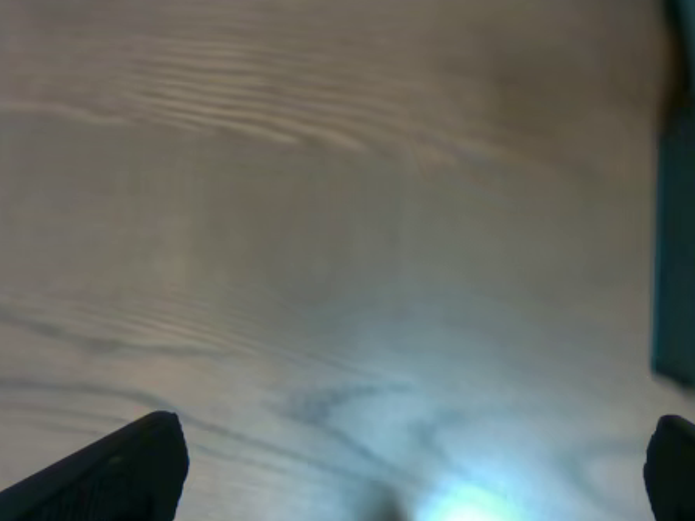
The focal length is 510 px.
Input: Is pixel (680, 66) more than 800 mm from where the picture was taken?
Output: no
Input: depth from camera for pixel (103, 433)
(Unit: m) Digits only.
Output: 0.467
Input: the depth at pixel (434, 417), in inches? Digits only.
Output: 15.4
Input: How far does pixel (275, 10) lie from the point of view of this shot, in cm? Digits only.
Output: 44.4
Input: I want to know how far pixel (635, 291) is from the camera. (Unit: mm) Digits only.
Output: 358
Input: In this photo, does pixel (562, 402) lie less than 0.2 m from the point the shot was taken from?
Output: no
